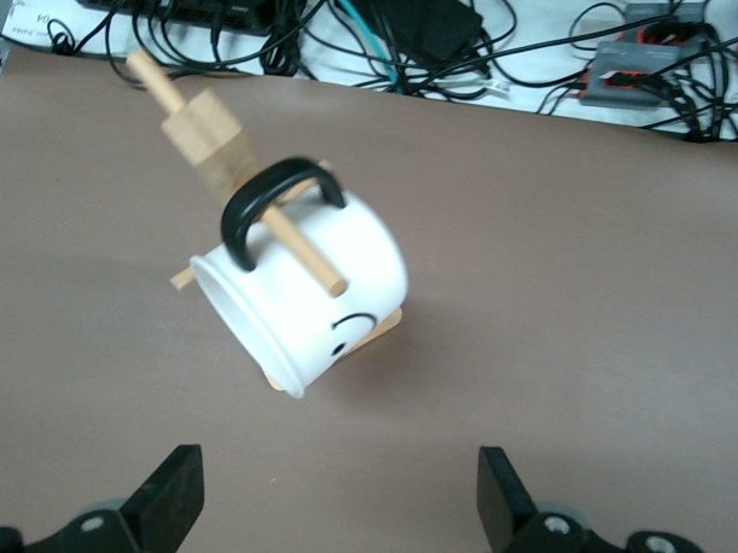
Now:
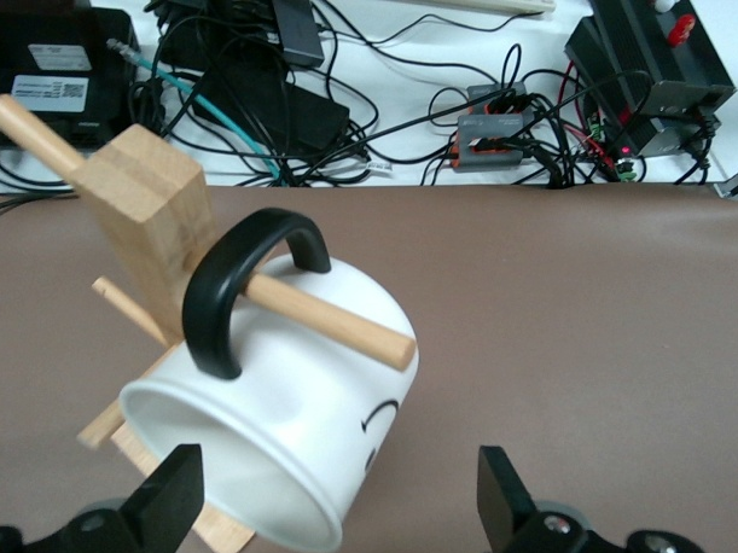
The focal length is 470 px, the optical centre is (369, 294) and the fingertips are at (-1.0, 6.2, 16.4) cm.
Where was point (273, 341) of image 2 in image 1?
[282, 251]
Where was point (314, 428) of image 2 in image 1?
[293, 317]
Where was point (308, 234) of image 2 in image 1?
[323, 180]
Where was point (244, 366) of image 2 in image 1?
[258, 263]
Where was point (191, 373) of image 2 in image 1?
[225, 260]
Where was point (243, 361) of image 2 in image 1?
[258, 260]
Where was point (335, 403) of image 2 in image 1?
[311, 305]
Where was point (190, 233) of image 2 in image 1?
[236, 169]
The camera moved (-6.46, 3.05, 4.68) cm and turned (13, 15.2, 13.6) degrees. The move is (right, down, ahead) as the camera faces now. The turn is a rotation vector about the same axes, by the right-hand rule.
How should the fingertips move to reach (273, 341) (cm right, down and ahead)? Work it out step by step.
Same point in image 1: (282, 251)
Lens distortion: small
Without the rotation = (282, 251) rotated by (-13, -15.2, -13.6) degrees = (147, 399)
Parallax in x = 147 - 273 = -126 px
Pixels from centre = 147 - 369 = -222 px
Depth = (focal length · move right - pixels from centre · move ahead) / parallax = (470 · (-6.46) - (-222) · 4.68) / (-126) = (-3036.2 - (-1038.96)) / (-126) = -1997.24 / (-126) = 15.9 cm
Right of the camera = (x - centre x) · depth / focal length = (273 - 369) · 15.9 / 470 = -3.2 cm
Down from the camera = (y - centre y) · depth / focal length = (341 - 294) · 15.9 / 470 = 1.6 cm
From the fingertips = (right, down, depth) - fingertips = (-3.2, 1.6, 15.9) - (-1.0, 6.2, 16.4) = (-2.2, -4.6, -0.5) cm
Is that point where the fingertips would close? no
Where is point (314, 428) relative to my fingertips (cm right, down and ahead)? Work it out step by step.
Same point in image 1: (293, 317)
Lens distortion: small
Without the rotation = (293, 317) rotated by (-13, -15.2, -13.6) degrees = (173, 469)
Parallax in x = 173 - 314 = -141 px
Pixels from centre = 173 - 369 = -196 px
Depth = (focal length · move right - pixels from centre · move ahead) / parallax = (470 · (-6.46) - (-196) · 4.68) / (-141) = (-3036.2 - (-917.28)) / (-141) = -2118.92 / (-141) = 15.0 cm
Right of the camera = (x - centre x) · depth / focal length = (314 - 369) · 15.0 / 470 = -1.8 cm
Down from the camera = (y - centre y) · depth / focal length = (428 - 294) · 15.0 / 470 = 4.3 cm
From the fingertips = (right, down, depth) - fingertips = (-1.8, 4.3, 15.0) - (-1.0, 6.2, 16.4) = (-0.8, -1.9, -1.4) cm
Is that point where the fingertips would close? no
